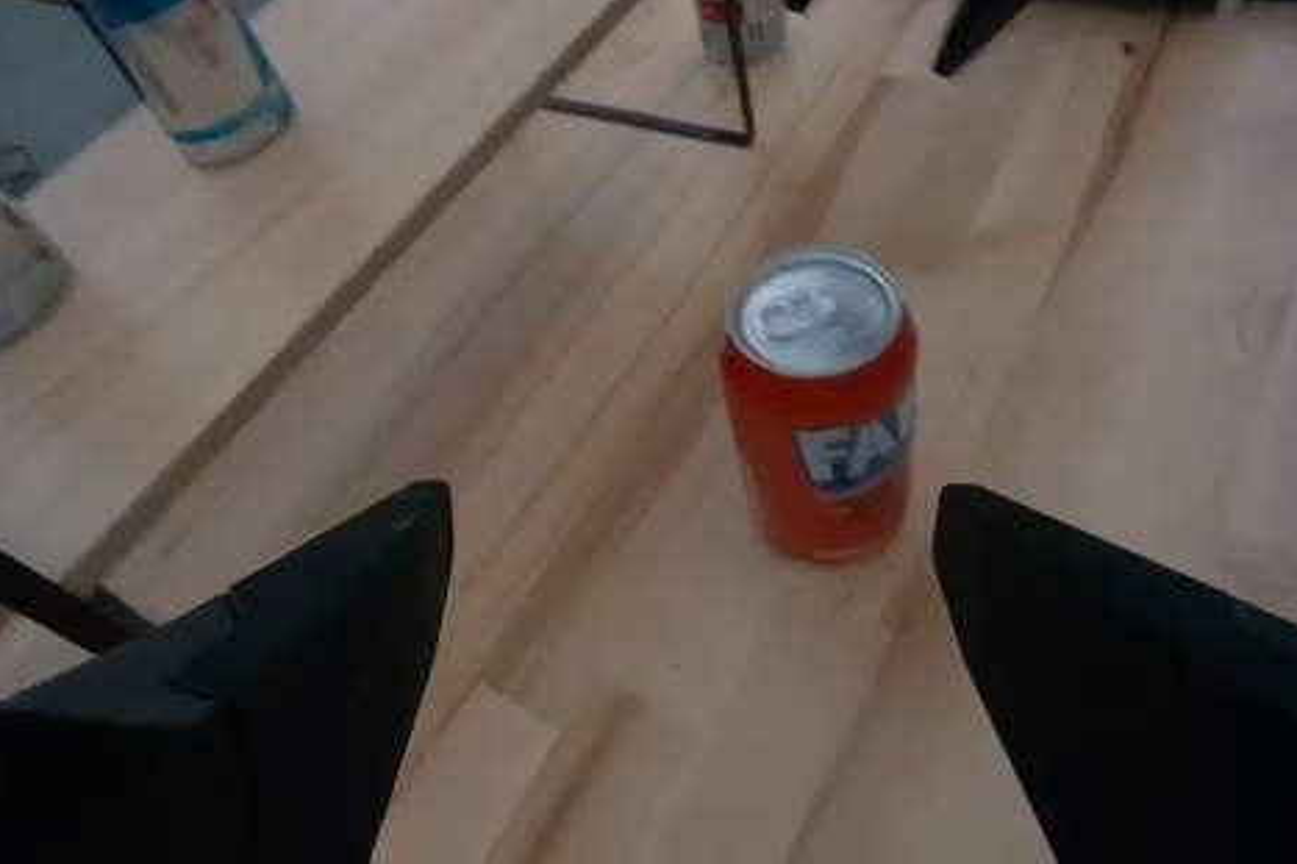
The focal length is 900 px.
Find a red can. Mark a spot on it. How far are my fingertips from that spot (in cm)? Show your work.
Where the fingertips would meet: at (702, 529), depth: about 11.0 cm
Red can: at (820, 331), depth: about 27.9 cm
Forward = object depth - fingertip depth = 27.9 - 11.0 = 16.9 cm
Right of the fingertips: about 5.2 cm
Down from the fingertips: about -3.2 cm
Straight-line distance = sqrt(forward^2 + right^2 + down^2) = sqrt(16.9^2 + 5.2^2 + (-3.2)^2) = 18.0 cm
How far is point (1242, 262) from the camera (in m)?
0.407
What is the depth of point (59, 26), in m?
3.215
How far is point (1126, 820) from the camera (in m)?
0.073
